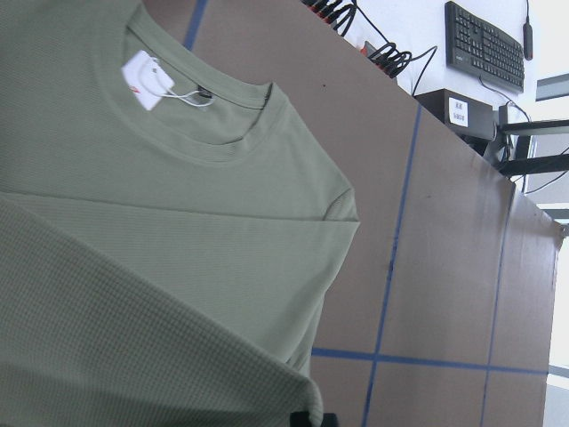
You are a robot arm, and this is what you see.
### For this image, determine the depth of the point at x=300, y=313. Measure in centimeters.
49.0 centimeters

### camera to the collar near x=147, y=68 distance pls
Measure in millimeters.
372 millimeters

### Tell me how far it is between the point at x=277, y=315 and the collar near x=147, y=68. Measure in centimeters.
28.8 centimeters

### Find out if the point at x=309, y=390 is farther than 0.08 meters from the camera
yes

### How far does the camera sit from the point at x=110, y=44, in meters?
0.351 meters

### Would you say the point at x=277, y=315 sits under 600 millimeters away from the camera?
yes

